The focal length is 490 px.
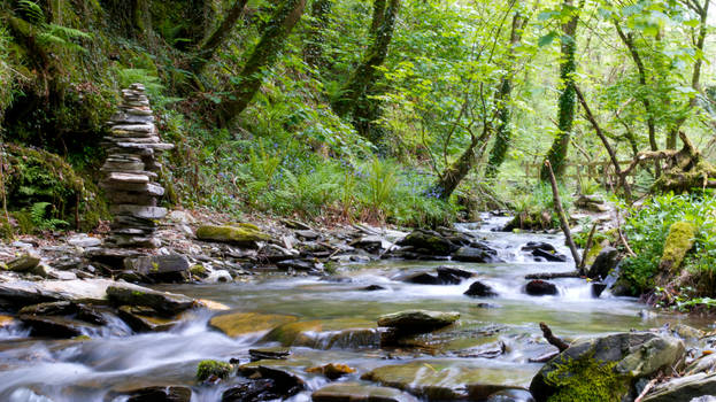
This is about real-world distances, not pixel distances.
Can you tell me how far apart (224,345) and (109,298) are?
43.6 inches

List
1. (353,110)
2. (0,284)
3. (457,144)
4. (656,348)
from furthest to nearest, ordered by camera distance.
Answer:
(457,144), (353,110), (0,284), (656,348)

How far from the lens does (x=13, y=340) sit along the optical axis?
340 cm

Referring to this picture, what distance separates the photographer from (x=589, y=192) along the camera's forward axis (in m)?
16.2

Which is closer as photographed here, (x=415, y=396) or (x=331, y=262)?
(x=415, y=396)

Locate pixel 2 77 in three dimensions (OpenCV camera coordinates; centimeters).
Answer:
(-387, -134, 533)

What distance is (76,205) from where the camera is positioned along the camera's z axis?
6000mm

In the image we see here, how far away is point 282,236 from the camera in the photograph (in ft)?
26.4

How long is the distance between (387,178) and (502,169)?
10425 mm

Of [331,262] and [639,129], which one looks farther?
[639,129]

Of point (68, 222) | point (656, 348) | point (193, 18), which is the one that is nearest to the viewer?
point (656, 348)

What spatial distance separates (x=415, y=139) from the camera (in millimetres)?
15273

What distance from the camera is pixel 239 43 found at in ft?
41.5

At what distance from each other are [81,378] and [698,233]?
18.0 feet

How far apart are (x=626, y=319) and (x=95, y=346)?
4.38 metres

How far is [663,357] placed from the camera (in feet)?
8.00

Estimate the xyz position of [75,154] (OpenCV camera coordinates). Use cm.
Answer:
(-376, -62, 651)

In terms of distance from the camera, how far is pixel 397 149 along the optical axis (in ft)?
53.6

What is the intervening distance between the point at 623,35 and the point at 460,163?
17.7 feet

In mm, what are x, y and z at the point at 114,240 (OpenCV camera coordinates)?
(-2728, 444, 5480)

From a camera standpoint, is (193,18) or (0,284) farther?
(193,18)

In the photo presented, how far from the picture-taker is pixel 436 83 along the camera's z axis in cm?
1377

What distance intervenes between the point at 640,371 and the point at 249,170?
865 cm
